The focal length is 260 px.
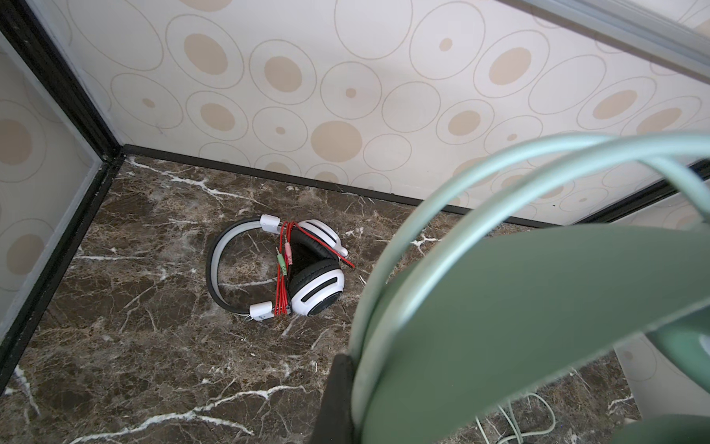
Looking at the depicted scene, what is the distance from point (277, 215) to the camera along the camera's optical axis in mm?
537

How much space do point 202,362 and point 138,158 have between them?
14.83 inches

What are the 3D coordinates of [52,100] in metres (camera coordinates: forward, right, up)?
(0.411, -0.469, 0.177)

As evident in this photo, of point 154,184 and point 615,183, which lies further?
point 615,183

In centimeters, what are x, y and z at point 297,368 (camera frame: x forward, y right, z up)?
(43.2, -9.3, -22.1)

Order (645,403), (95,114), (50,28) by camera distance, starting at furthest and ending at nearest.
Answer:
(645,403)
(95,114)
(50,28)

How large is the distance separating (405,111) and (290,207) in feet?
0.939

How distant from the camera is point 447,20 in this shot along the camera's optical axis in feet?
1.146

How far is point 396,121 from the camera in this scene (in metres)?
0.495

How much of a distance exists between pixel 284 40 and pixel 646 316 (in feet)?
1.451

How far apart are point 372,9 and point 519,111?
314mm

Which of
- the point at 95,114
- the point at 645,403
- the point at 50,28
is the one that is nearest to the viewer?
the point at 50,28

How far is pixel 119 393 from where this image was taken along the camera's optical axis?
1.185 feet

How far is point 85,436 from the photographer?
0.337 m

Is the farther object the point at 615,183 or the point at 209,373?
the point at 615,183

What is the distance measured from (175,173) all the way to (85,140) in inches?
6.07

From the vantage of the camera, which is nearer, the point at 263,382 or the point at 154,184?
the point at 263,382

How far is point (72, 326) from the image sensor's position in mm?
378

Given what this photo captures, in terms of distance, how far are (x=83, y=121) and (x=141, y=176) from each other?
0.364 ft

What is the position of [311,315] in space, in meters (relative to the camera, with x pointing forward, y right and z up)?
(0.429, -0.070, -0.140)

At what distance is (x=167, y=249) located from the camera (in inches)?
17.86

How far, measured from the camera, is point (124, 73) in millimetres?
412

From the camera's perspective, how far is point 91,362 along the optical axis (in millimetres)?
367
